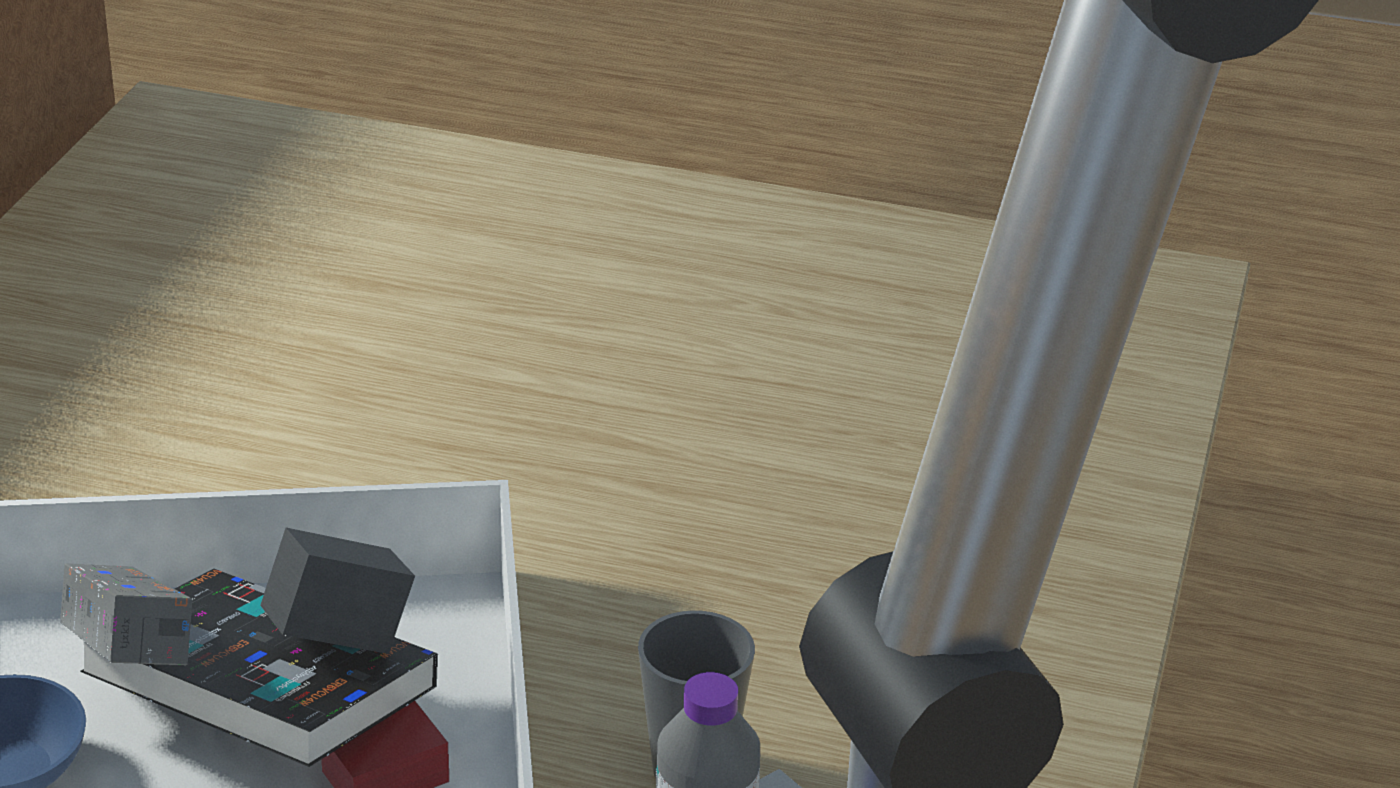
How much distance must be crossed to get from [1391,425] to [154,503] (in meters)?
1.763

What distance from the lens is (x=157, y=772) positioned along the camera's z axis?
1.596 metres

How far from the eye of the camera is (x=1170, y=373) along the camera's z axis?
1995mm

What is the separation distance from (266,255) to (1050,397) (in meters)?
0.977

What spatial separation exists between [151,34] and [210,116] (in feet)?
5.116

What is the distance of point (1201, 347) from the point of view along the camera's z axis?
6.647 ft

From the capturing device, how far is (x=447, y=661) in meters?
1.689

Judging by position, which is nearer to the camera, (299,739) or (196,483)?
(299,739)

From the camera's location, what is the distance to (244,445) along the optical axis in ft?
6.185

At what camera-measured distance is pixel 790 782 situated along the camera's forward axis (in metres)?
1.591

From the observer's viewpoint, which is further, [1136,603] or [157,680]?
[1136,603]

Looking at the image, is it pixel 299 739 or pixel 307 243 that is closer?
pixel 299 739

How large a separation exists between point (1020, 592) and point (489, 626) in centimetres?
48.7

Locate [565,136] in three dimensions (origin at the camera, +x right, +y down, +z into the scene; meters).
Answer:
(-0.181, -0.346, 3.564)

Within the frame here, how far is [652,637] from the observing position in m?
1.579

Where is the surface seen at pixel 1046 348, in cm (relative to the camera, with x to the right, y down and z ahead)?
(16.5, -2.2, 126.2)

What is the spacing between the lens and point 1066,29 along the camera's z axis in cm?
121.4
